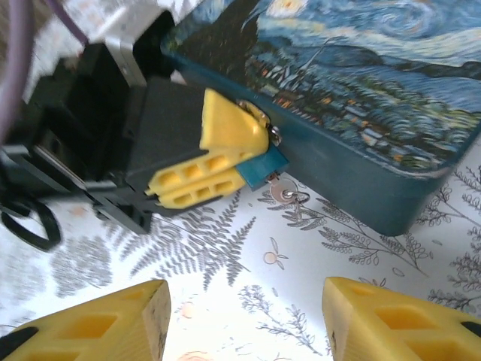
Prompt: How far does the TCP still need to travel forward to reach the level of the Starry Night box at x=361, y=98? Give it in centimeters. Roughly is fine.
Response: 5 cm in the pointing direction.

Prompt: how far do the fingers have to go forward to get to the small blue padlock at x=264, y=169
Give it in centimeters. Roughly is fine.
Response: Something like 7 cm.

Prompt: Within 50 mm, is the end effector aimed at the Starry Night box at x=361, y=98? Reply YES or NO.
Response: NO

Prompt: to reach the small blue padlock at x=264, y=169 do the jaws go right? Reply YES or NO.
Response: YES

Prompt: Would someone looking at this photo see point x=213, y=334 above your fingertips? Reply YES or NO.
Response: NO.

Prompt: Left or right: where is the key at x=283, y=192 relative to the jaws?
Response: Easy: right.

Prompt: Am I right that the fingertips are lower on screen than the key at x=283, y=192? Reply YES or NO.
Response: YES.

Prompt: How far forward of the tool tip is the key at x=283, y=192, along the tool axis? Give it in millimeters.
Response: 115 mm forward.

